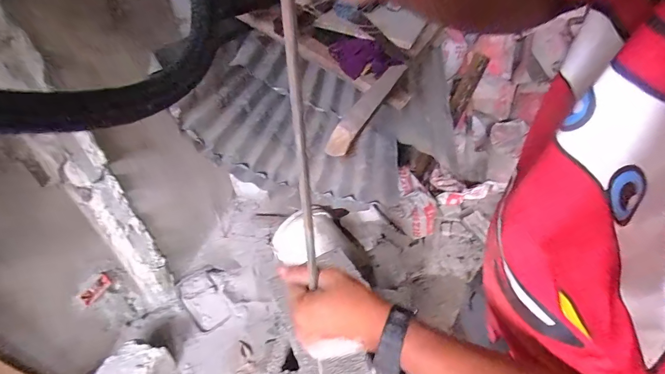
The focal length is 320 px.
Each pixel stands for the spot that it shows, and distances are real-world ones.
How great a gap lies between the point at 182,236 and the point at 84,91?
0.754 metres

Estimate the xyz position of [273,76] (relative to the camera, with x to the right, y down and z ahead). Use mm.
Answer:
(-178, -331, 962)

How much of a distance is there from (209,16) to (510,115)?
5.682 feet

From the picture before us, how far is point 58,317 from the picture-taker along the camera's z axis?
1062mm

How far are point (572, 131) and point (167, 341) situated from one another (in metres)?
1.470

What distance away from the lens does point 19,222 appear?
92.2cm

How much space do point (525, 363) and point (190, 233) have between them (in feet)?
4.905

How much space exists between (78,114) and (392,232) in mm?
1344

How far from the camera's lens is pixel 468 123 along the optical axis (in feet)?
6.270

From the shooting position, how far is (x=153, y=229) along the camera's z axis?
1307mm

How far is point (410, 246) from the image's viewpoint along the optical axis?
1591 millimetres

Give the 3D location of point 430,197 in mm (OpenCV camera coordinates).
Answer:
(480, 54, 1580)

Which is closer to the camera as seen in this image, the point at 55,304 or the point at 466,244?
the point at 55,304

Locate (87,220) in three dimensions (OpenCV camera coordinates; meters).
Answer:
(-0.815, 0.112, 1.068)

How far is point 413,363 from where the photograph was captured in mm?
307

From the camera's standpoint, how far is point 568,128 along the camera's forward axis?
231mm

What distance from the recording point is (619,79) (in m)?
0.197

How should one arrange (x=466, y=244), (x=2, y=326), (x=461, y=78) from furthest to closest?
(x=461, y=78) > (x=466, y=244) > (x=2, y=326)

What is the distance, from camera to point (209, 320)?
1.355 m

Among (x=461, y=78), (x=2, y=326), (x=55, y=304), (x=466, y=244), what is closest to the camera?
(x=2, y=326)

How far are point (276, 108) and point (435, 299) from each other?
102.0 centimetres

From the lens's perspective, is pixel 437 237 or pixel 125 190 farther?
pixel 437 237

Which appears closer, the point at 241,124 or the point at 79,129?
the point at 79,129
